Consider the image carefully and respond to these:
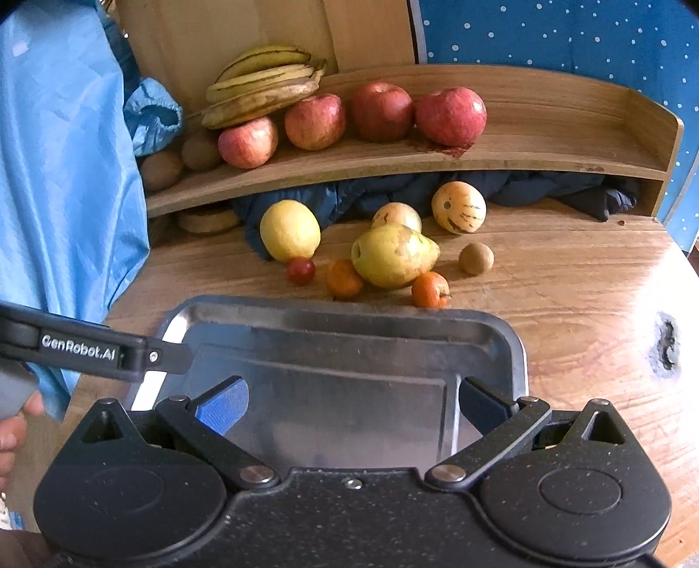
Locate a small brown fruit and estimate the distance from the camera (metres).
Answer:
(475,258), 0.250 metres

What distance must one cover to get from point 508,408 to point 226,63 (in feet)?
1.413

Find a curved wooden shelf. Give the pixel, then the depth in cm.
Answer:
(545, 144), 26.7 cm

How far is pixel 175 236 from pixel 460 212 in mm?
356

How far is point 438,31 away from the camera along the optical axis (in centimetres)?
25.2

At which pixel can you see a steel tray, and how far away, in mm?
(516, 349), 199 mm

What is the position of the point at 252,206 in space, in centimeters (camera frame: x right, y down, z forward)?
(-10.7, -10.0, 32.5)

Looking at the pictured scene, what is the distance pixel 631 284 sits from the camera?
22.1 cm

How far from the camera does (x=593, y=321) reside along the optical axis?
0.691 ft

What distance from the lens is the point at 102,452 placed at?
50 mm

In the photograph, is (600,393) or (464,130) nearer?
(600,393)

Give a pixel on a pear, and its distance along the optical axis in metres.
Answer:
(393, 256), 0.228 metres

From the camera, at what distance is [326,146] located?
0.308m

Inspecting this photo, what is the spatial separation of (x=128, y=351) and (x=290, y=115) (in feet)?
0.864

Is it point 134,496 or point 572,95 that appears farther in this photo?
point 572,95

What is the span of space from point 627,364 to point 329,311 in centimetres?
24.2

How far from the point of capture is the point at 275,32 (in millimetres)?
269

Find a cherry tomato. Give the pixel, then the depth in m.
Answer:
(301, 270), 0.280 m

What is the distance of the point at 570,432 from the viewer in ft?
0.211

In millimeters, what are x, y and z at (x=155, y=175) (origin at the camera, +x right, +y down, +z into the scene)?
(-242, -154, 325)

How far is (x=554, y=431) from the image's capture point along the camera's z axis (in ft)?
0.251

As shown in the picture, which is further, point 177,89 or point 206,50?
point 177,89

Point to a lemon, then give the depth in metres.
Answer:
[290,230], 0.272 metres
